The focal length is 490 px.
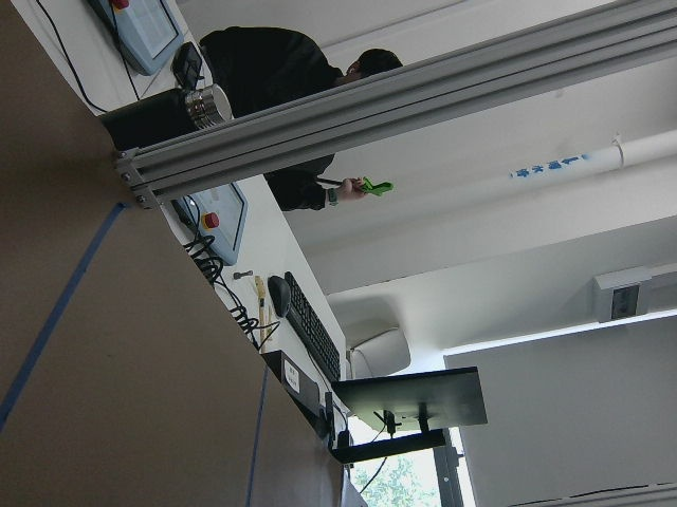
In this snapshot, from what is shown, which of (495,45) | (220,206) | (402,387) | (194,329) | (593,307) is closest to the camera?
(495,45)

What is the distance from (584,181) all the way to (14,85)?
2.559m

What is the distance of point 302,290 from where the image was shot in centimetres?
148.7

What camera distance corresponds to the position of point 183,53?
1035 millimetres

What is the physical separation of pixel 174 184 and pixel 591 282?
8.037 ft

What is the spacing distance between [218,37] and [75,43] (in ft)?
2.930

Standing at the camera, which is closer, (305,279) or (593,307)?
(305,279)

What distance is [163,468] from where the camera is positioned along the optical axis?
0.522m

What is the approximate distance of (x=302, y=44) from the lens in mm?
1602

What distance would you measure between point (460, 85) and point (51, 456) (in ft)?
1.618

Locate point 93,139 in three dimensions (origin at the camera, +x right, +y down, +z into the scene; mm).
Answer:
(-267, -127, 535)

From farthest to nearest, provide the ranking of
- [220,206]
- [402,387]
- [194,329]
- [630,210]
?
[630,210]
[402,387]
[220,206]
[194,329]

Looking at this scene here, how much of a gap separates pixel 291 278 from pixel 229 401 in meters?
0.693

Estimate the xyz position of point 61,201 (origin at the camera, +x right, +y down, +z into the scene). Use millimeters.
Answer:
(-265, -53, 470)

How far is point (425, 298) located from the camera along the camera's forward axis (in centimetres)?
256.6

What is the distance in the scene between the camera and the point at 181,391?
588 mm

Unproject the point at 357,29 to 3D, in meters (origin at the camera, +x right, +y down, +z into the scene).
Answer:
(0.085, -1.076, 2.324)

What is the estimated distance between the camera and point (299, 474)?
2.858 ft

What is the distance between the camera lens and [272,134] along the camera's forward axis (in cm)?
52.7

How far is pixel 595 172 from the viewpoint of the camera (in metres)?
2.423

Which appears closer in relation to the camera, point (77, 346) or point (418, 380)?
point (77, 346)

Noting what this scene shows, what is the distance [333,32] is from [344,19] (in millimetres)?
76

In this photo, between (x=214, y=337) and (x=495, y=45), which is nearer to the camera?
(x=495, y=45)
